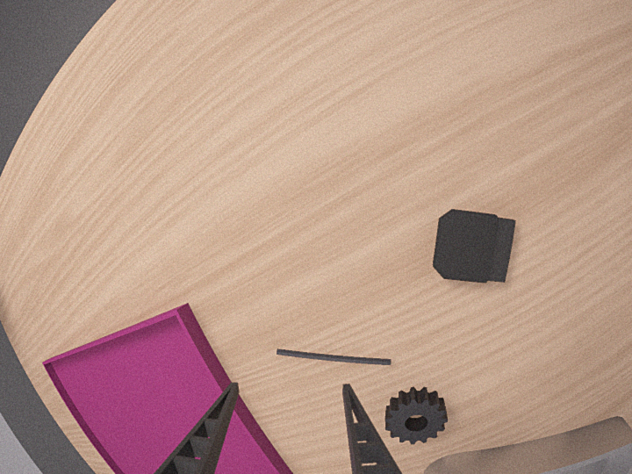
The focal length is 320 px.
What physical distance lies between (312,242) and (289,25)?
12.4 centimetres

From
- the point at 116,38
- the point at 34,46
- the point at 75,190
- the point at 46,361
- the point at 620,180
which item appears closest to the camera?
the point at 620,180

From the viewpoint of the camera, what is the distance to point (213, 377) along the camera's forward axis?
18.9 centimetres

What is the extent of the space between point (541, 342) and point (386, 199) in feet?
0.416

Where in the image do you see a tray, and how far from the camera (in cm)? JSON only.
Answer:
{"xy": [155, 397], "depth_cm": 22.3}

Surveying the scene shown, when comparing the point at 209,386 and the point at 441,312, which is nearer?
the point at 441,312

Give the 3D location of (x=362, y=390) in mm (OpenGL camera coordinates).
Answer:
(29, -94, -181)

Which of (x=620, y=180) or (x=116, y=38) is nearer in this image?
(x=620, y=180)

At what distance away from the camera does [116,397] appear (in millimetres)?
240

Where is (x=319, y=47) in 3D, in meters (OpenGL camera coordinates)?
(0.002, 0.101, -0.152)

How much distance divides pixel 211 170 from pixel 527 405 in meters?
0.248

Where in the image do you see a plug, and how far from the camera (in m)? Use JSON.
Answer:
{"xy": [473, 246], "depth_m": 0.144}

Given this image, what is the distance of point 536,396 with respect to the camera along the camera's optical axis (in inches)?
6.12

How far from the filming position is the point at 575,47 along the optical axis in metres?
0.117

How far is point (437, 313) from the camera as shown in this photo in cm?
16.2

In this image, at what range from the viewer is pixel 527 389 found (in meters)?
0.156

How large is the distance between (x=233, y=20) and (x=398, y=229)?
6.14 inches

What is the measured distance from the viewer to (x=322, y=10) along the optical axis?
0.147 meters

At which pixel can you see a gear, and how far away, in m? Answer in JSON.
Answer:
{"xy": [415, 406], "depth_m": 0.161}

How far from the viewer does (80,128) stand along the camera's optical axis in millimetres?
200
